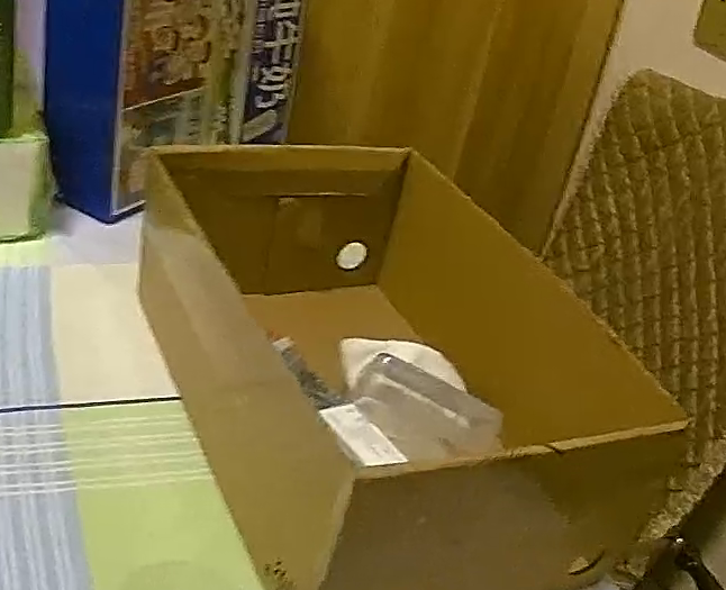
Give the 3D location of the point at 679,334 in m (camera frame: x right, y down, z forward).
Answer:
(0.381, 0.034, 0.957)

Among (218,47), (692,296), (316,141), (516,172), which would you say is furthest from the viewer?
(516,172)

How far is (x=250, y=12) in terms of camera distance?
78.7 centimetres

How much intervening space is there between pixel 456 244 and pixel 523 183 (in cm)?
62.2

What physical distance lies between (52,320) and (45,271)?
7.0cm

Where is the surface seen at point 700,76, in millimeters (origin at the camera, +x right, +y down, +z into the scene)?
(441, -289, 1001)

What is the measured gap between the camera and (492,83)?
3.598 ft

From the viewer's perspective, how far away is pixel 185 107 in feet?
2.49

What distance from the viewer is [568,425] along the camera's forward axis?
530mm

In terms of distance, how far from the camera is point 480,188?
3.880 feet

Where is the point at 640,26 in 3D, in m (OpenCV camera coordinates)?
(0.394, -0.378, 1.087)

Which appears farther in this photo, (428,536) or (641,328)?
(641,328)

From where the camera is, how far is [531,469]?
1.252ft

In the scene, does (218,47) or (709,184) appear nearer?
(218,47)

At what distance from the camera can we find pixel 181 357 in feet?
1.78

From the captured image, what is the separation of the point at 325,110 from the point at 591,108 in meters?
0.42

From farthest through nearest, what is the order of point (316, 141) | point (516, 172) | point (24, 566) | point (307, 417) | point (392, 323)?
point (516, 172)
point (316, 141)
point (392, 323)
point (24, 566)
point (307, 417)

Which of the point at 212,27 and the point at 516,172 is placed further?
the point at 516,172

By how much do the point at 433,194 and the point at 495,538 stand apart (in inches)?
12.50

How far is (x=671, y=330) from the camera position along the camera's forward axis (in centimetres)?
96.8

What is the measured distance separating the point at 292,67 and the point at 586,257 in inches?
18.25

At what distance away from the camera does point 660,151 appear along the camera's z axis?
1.00m

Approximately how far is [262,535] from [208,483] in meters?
0.08
